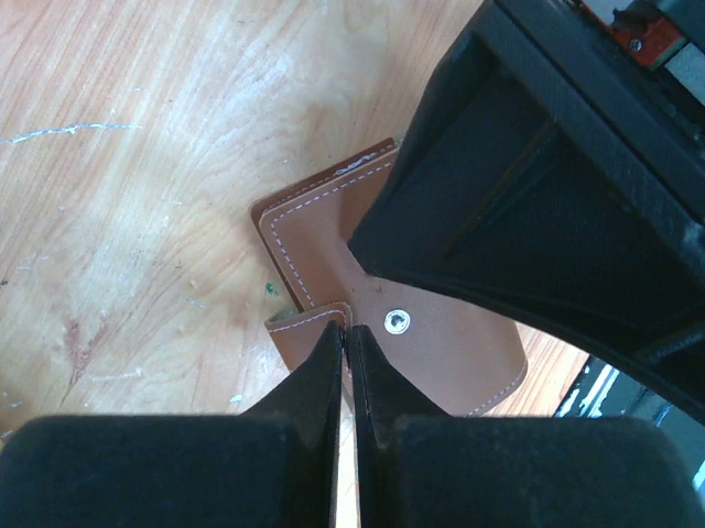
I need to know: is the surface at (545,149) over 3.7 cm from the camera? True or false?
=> True
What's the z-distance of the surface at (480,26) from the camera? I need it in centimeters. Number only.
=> 7.9
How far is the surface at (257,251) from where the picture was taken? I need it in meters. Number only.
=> 0.168
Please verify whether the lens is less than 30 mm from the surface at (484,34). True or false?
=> False
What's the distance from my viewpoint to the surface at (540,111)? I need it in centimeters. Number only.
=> 8.8
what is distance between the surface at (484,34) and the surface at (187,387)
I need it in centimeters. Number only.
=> 14.9
